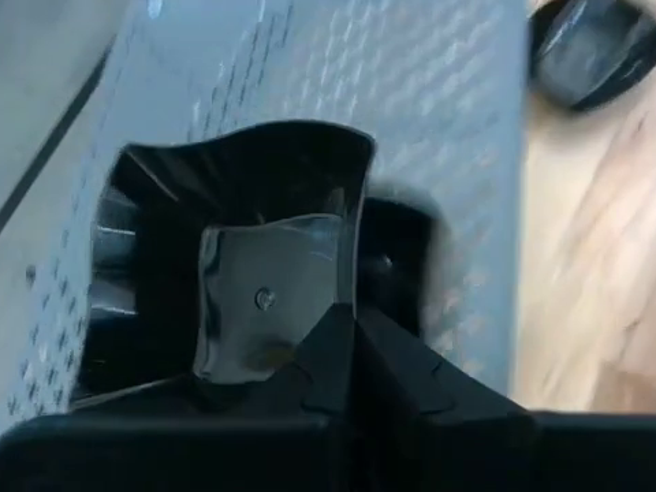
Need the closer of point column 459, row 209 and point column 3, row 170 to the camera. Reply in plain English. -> Of point column 459, row 209 and point column 3, row 170, the camera is closer to point column 459, row 209.
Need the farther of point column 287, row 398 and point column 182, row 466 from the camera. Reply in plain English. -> Comparing point column 182, row 466 and point column 287, row 398, the more distant object is point column 287, row 398.
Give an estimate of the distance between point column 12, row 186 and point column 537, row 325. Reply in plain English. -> The actual distance between point column 12, row 186 and point column 537, row 325 is close to 207.9 cm.
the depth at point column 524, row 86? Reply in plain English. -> The image puts point column 524, row 86 at a depth of 17.8 cm.
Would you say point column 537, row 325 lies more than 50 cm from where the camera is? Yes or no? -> no
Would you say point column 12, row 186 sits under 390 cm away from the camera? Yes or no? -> yes
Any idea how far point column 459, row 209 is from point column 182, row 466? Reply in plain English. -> The real-world distance between point column 459, row 209 and point column 182, row 466 is approximately 15.2 cm.
